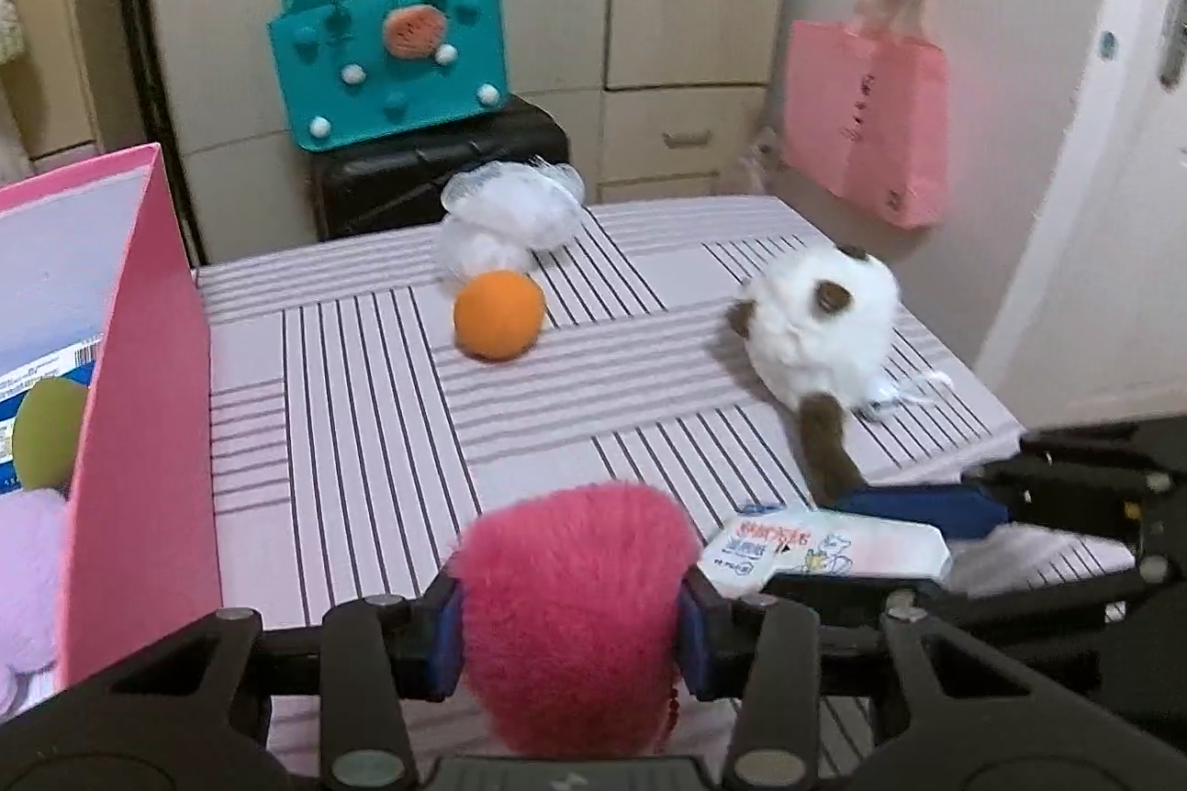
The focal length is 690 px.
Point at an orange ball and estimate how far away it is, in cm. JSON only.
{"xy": [498, 309], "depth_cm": 30.5}
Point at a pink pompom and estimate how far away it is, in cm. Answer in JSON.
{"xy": [569, 579], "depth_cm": 12.7}
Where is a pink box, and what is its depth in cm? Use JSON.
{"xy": [64, 256], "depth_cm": 26.4}
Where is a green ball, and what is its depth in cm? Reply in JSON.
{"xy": [50, 417], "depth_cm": 22.0}
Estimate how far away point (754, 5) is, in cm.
103.8
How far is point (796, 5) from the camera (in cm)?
103.0
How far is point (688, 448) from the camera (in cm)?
28.8
